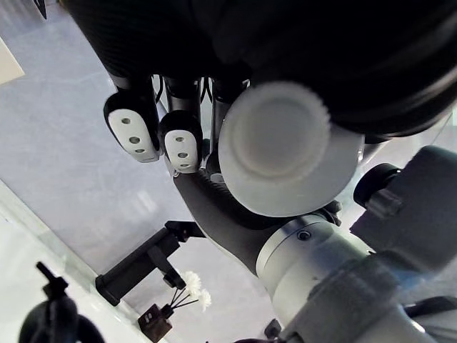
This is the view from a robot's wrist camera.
Query: Quick check: the white cap near (x=278, y=137) wider than 9 centimetres?
Options: No | Yes
Result: No
